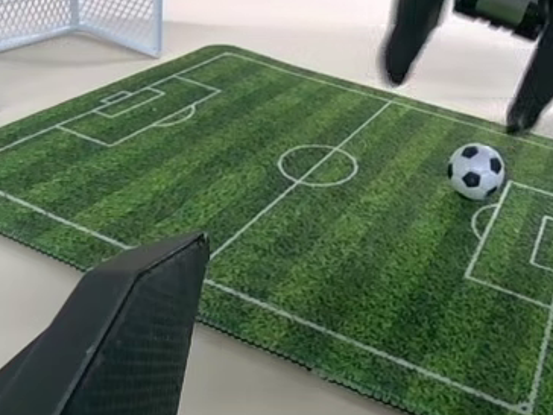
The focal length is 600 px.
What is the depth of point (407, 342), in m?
0.179
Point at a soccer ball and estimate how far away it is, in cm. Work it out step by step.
Pixel: (476, 171)
Opposite edges: (447, 171), (505, 171)
Size in pixels = 505 − 447 = 58 px
Actual size ≈ 2.5 cm
Distance = focal length × actual size ÷ size in pixels = 600 × 2.5 ÷ 58 = 25.9 cm
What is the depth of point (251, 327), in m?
0.177
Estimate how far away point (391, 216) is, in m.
0.235
